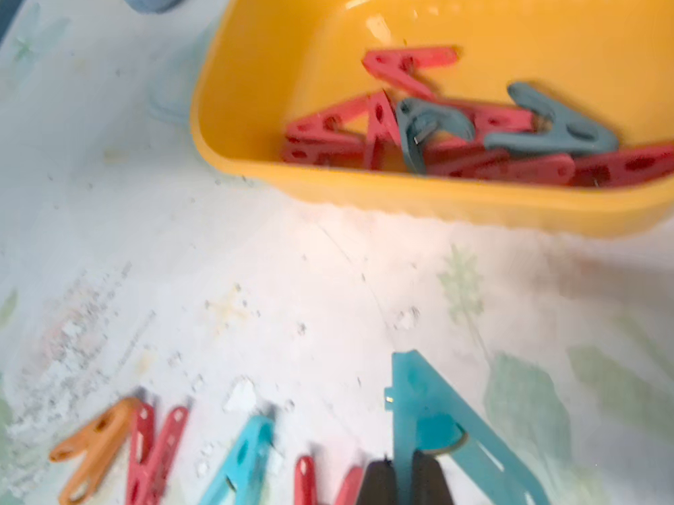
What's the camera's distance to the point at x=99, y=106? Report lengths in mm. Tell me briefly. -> Somewhere near 424 mm.
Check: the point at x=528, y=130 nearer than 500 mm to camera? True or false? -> True
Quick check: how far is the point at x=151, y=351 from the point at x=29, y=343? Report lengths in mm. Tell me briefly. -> Around 122 mm, point to point.
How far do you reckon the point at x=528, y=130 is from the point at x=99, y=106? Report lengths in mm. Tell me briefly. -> approx 376 mm
